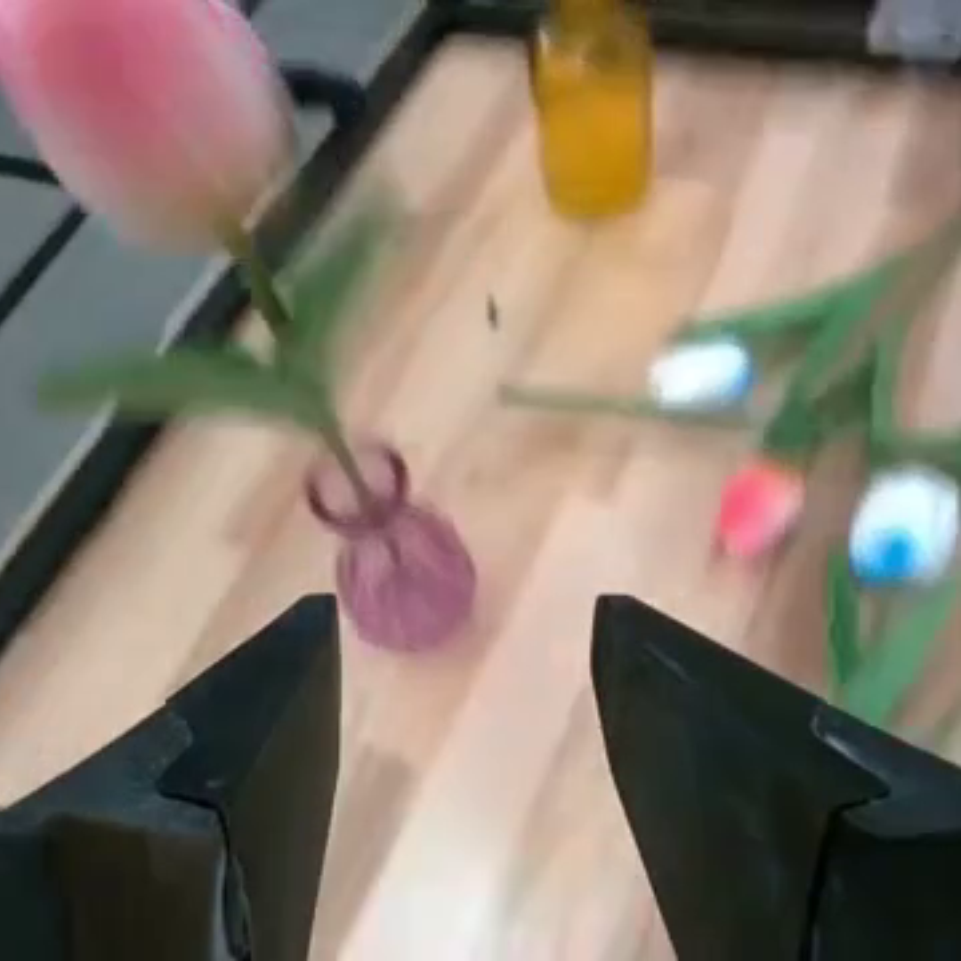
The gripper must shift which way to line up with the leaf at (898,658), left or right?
right
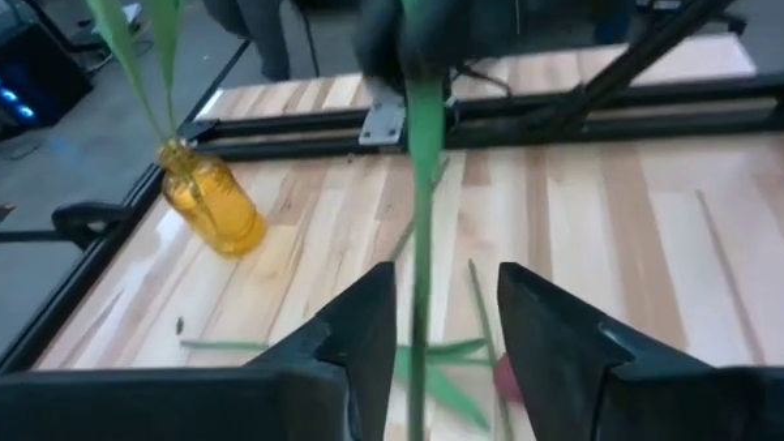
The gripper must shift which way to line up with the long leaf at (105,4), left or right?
left
